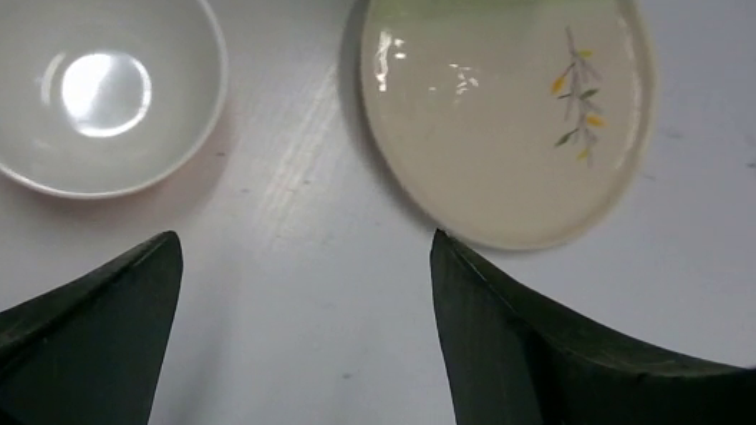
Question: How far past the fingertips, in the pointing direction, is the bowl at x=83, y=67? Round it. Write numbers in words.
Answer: Fourteen centimetres.

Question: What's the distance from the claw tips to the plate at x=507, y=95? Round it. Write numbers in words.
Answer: Twenty-six centimetres.

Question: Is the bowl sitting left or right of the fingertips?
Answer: Left.

